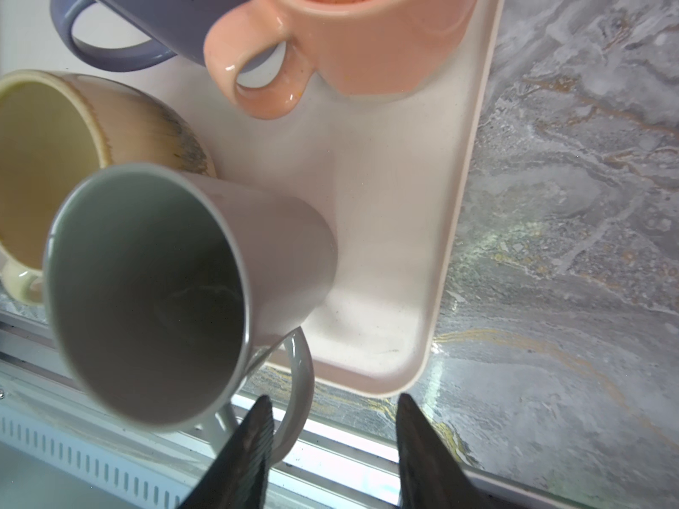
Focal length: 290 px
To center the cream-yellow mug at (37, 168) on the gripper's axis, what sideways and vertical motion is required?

Left by 154 mm; up by 55 mm.

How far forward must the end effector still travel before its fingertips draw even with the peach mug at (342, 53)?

63 mm.

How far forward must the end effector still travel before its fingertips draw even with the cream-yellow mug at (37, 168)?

93 mm.

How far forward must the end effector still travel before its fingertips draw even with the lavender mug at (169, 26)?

101 mm.

